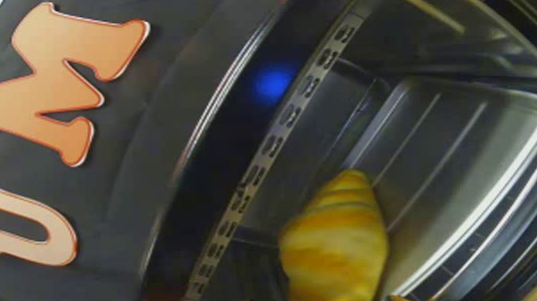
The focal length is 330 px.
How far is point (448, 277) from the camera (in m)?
0.152
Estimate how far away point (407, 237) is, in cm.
18.0
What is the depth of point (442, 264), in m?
0.155
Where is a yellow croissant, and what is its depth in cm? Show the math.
Position in the image: (332, 242)
Edge pixels: (287, 274), (387, 252)
Span in the image = √((387 - 287)² + (274 - 252)²) = 102 px
True span ≈ 6.0 cm
Depth = focal length · true span / span in the image = 330 · 6.0 / 102 = 19.4 cm
